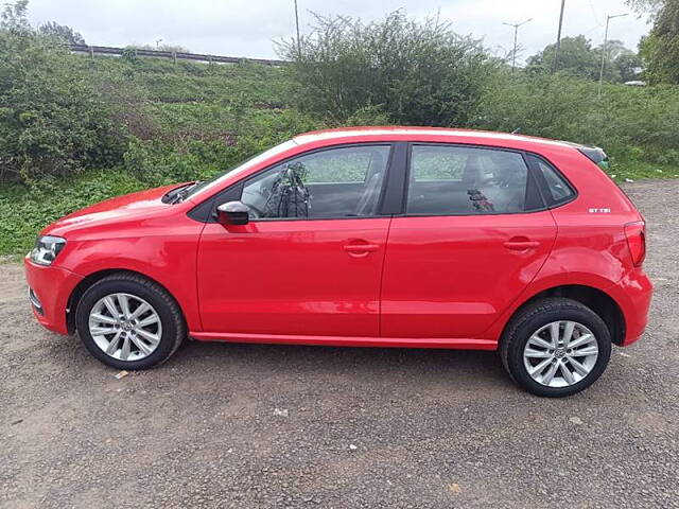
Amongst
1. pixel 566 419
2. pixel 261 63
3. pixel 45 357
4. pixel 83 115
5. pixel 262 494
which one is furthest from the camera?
pixel 261 63

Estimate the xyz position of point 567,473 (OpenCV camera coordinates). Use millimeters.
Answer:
(1190, 1146, 2691)

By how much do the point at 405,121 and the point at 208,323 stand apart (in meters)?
9.53

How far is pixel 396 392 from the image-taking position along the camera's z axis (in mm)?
3391

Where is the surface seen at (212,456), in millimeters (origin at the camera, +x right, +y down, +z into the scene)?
(-685, 1092, 2781)

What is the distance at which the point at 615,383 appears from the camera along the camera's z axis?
3.56m

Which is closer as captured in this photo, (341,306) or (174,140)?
(341,306)

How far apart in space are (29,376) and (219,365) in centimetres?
127

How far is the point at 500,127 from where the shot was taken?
11.9m

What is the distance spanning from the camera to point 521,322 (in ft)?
10.8

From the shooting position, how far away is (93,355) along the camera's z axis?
3617mm

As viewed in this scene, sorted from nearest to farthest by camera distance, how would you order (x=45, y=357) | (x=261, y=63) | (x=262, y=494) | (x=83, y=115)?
(x=262, y=494) → (x=45, y=357) → (x=83, y=115) → (x=261, y=63)

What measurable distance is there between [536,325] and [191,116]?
10.7 m

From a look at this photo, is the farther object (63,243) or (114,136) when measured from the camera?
(114,136)

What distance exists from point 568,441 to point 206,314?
2366 mm

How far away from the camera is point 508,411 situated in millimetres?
3215

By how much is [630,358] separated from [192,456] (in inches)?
126

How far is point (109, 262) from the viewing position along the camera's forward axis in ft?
11.1

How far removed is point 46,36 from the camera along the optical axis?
995 centimetres

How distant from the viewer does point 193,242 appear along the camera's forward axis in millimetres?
3334

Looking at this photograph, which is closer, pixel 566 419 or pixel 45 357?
pixel 566 419

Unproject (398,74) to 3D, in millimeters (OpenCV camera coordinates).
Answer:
(1353, -4133, 11828)

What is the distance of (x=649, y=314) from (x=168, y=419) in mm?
4164
